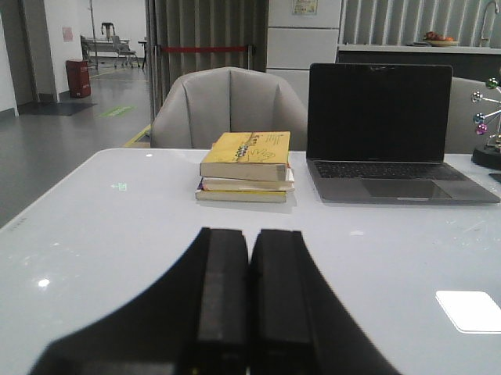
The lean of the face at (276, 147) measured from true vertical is 87 degrees.
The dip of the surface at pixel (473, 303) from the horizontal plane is 1 degree.
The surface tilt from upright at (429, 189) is 89 degrees.
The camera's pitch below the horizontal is 22 degrees.
